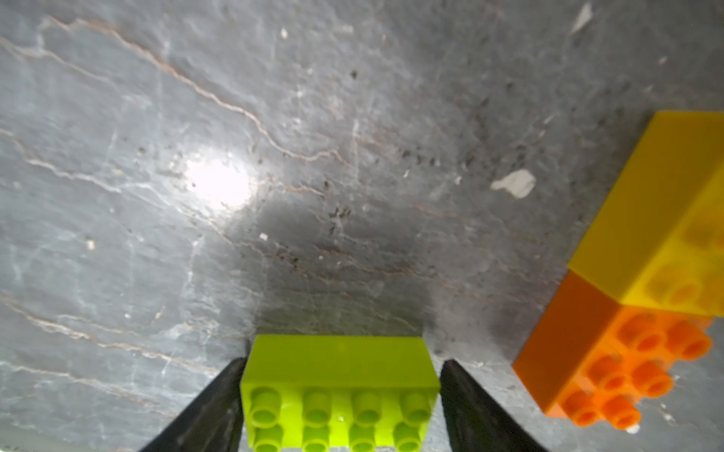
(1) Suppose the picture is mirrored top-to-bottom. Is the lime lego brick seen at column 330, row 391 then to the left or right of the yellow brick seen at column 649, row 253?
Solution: left
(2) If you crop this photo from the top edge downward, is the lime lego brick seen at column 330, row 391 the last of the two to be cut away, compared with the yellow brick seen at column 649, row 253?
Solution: yes
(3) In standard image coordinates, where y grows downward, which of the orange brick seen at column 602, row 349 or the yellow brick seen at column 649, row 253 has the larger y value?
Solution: the orange brick
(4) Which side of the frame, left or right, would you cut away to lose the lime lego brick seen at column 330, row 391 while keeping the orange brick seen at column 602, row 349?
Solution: left
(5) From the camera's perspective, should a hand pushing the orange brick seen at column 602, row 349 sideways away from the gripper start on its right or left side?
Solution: left
